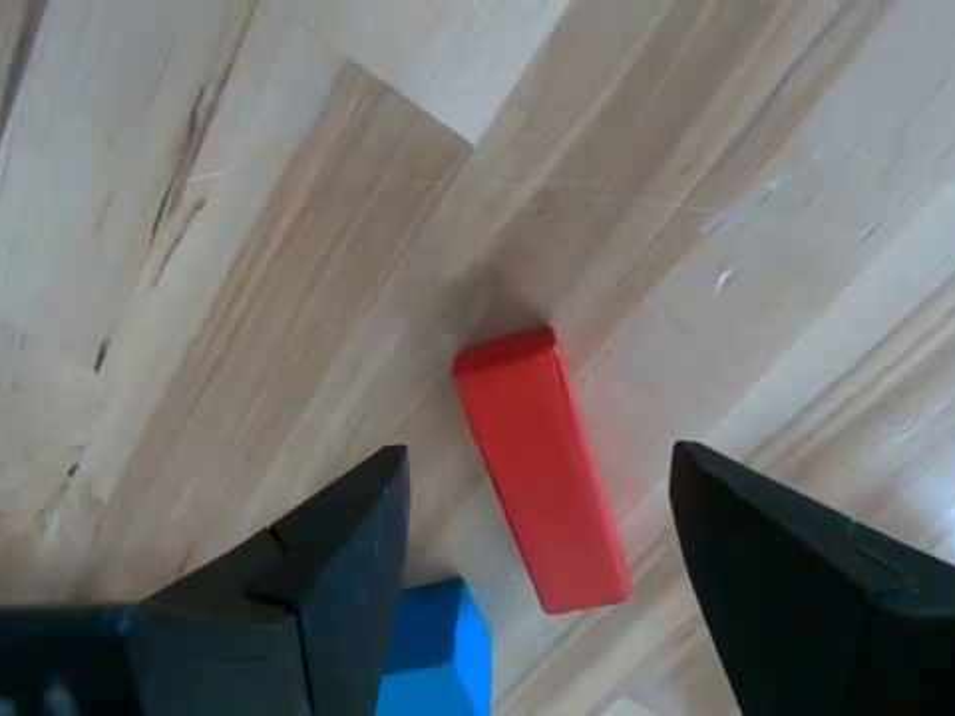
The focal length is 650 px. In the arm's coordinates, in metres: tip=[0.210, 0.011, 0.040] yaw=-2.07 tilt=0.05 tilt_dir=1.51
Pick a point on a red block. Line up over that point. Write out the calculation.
Red block: at (510, 370)
Going straight down, the gripper lands at: (538, 380)
Error right in the picture: about -0.006 m
Error up in the picture: about 0.002 m
Picture right, in the arm's axes = (cos(yaw), sin(yaw)) = (cos(-2.07), sin(-2.07)) = (-0.479, -0.878)
Picture up, in the arm's axes = (-sin(yaw), cos(yaw)) = (0.878, -0.479)
Move = error right * picture right + error up * picture up = -0.006 * (-0.479, -0.878) + 0.002 * (0.878, -0.479) = (0.005, 0.004) m
Goal = tip + move = (0.210, 0.011) + (0.005, 0.004) = (0.215, 0.015) m
Length of the move = sqrt(0.005^2 + 0.004^2) = 0.006 m
Already lined up (within 0.02 m)? 0.006 < 0.02, so yes
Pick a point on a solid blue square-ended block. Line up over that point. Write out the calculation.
Solid blue square-ended block: at (436, 683)
Going straight down, the gripper lands at: (538, 380)
Error right in the picture: about -0.024 m
Error up in the picture: about -0.081 m
Picture right, in the arm's axes = (cos(yaw), sin(yaw)) = (cos(-2.07), sin(-2.07)) = (-0.479, -0.878)
Picture up, in the arm's axes = (-sin(yaw), cos(yaw)) = (0.878, -0.479)
Move = error right * picture right + error up * picture up = -0.024 * (-0.479, -0.878) + (-0.081) * (0.878, -0.479) = (-0.060, 0.060) m
Goal = tip + move = (0.210, 0.011) + (-0.060, 0.060) = (0.150, 0.071) m
Length of the move = sqrt((-0.060)^2 + 0.060^2) = 0.085 m
Already lined up (within 0.02 m)? 0.085 >= 0.02, so no
